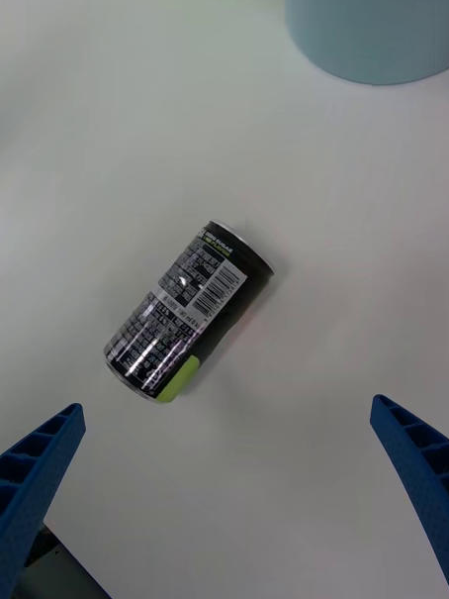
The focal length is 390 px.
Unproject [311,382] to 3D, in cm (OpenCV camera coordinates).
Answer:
(5.4, 5.2, 24.4)

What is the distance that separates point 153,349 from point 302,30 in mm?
239

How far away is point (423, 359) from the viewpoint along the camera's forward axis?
0.233 meters

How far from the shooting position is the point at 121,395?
26.6 centimetres

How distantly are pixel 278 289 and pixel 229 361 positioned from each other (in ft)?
0.188

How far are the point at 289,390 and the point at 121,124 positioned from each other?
0.240m

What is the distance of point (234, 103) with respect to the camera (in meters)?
0.291

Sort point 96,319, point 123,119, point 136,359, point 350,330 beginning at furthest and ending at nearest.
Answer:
point 123,119 > point 96,319 > point 350,330 > point 136,359

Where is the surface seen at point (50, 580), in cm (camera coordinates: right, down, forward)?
(-11.4, 18.4, 25.1)

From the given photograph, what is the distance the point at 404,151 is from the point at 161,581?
319 millimetres

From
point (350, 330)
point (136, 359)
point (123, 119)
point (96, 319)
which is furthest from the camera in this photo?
point (123, 119)

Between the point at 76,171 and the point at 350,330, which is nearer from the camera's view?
the point at 350,330

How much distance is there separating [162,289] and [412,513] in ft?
0.630

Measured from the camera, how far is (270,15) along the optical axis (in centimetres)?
30.0

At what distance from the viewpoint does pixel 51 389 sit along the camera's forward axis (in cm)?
27.7

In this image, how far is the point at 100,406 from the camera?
0.267m

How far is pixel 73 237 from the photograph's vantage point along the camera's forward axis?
29.7cm

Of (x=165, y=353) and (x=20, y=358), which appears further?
(x=20, y=358)

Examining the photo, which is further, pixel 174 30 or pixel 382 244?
pixel 174 30

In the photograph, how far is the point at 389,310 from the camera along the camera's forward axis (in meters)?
0.243

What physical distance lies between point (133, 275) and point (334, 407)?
0.163 meters

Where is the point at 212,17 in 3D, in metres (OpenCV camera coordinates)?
(-0.010, -0.227, 0.310)

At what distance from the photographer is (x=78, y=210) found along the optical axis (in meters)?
0.300
